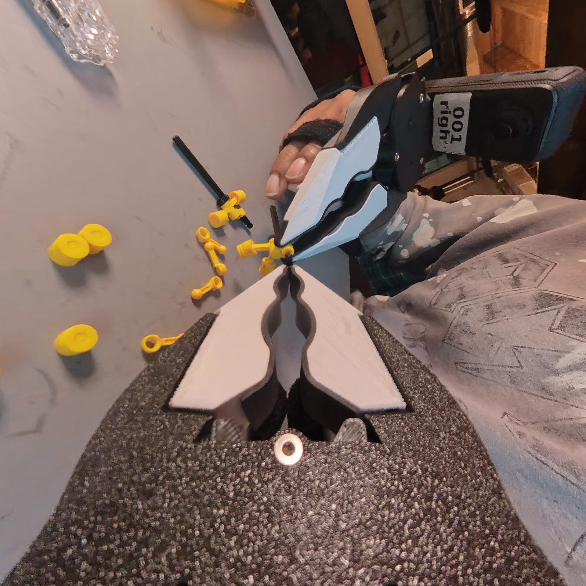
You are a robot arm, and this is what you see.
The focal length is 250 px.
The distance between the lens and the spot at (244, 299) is 105 mm.
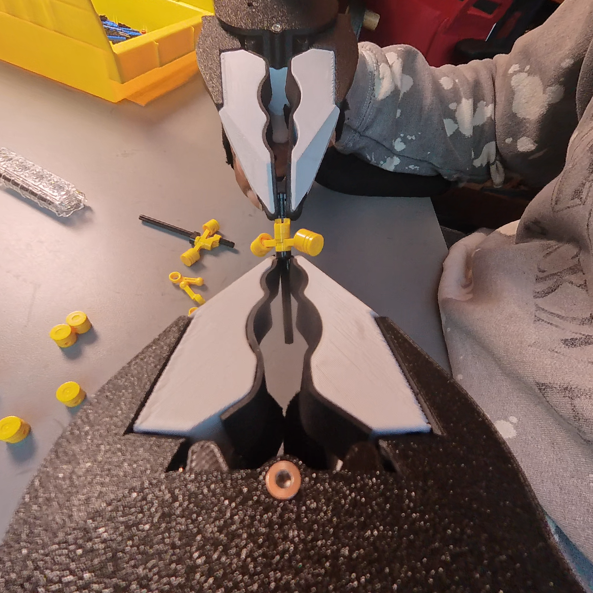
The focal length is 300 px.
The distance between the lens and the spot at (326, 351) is 84 mm.
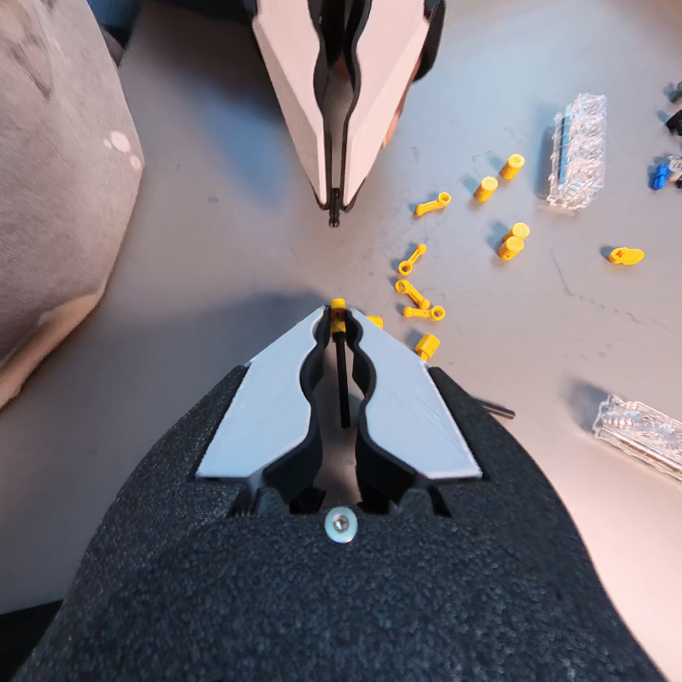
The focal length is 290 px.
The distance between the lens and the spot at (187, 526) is 55 mm.
